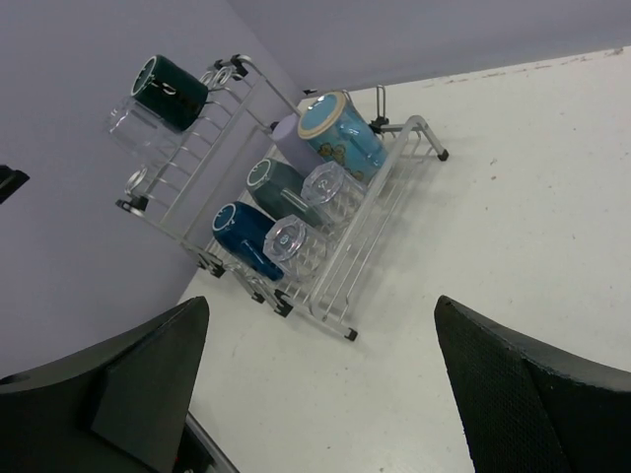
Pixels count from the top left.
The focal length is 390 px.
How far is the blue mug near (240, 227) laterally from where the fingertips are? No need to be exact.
Left: 12cm.
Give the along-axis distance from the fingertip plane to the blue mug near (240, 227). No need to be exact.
28cm.
